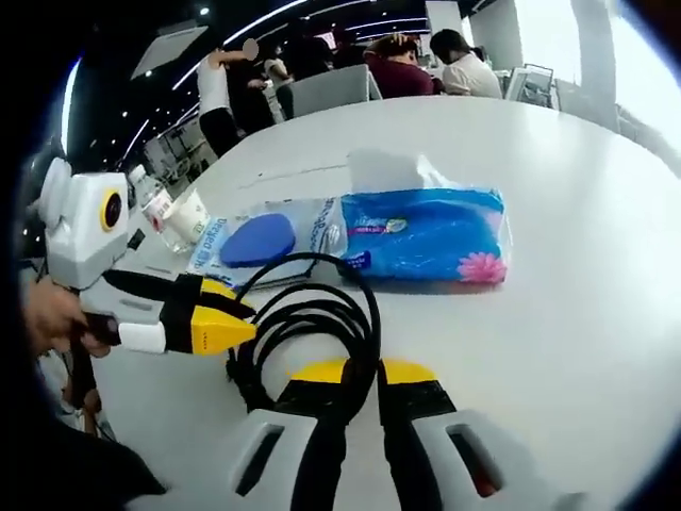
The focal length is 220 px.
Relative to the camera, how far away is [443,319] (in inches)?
6.10

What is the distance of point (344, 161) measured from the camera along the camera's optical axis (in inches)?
14.42

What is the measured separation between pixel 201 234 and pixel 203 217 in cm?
2.6

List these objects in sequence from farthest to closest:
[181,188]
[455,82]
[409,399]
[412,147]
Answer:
[181,188] > [455,82] > [412,147] > [409,399]

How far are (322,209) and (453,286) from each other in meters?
0.164

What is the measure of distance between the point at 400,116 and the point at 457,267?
532 mm

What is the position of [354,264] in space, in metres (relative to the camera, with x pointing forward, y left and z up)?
(0.169, 0.003, -0.004)

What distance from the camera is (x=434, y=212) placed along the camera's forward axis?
158mm

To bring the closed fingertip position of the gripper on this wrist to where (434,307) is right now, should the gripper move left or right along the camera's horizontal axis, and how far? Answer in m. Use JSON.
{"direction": "right", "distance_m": 0.047}

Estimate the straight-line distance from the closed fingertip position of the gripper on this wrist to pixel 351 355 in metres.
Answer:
0.030

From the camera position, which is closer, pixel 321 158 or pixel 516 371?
pixel 516 371

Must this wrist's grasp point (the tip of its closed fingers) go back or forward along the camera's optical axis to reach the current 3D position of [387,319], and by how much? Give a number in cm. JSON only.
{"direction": "forward", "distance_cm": 3.8}

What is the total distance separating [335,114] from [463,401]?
2.824 feet

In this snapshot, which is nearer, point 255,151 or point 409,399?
point 409,399

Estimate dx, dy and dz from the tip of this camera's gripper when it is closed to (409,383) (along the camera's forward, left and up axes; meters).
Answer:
(-0.046, -0.010, 0.004)

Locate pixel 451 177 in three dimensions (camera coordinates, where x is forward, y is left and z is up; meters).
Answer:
(0.270, -0.125, 0.111)

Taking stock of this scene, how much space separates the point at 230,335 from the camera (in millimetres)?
124

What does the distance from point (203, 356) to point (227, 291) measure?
3.51 inches

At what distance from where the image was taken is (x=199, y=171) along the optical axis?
11.374ft

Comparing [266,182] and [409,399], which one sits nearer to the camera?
[409,399]

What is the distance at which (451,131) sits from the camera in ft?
1.263

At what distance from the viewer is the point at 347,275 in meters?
0.195

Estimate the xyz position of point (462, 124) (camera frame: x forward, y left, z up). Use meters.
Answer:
(0.411, -0.241, 0.314)

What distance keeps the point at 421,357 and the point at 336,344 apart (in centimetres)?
6.3

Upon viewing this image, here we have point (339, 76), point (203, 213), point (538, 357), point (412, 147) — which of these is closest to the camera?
point (538, 357)

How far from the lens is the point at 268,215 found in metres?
0.279

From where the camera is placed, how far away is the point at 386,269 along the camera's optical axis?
0.541ft
